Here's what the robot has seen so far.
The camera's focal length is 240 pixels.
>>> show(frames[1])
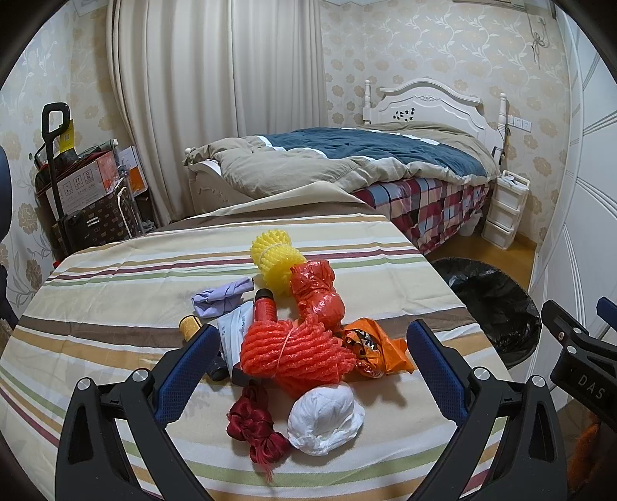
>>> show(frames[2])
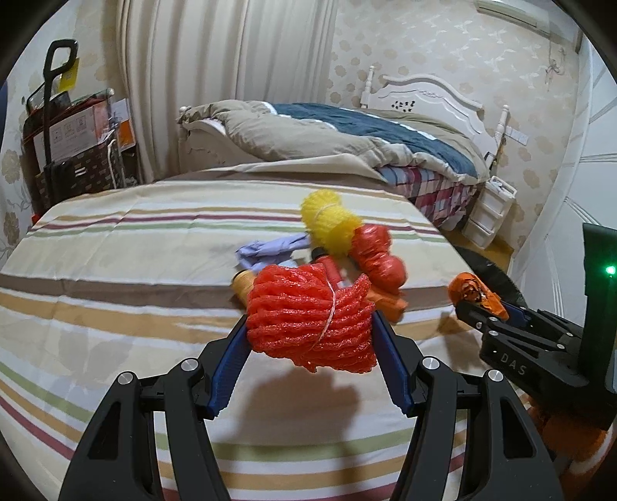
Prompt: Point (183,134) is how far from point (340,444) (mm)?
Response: Roughly 1771 mm.

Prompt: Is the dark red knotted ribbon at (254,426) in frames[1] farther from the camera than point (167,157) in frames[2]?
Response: Nope.

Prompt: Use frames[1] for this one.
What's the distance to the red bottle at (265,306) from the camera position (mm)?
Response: Roughly 222 mm.

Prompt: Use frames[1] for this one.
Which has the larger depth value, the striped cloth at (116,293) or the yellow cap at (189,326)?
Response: The striped cloth.

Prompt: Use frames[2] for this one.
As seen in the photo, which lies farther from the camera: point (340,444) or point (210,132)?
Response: Point (210,132).

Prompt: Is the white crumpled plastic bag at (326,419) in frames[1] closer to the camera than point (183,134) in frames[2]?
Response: Yep.

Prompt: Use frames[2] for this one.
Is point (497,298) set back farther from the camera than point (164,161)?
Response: Nope.

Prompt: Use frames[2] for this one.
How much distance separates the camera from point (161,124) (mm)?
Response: Roughly 1333 mm.

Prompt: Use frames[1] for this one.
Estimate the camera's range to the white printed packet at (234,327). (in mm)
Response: Roughly 198 mm.

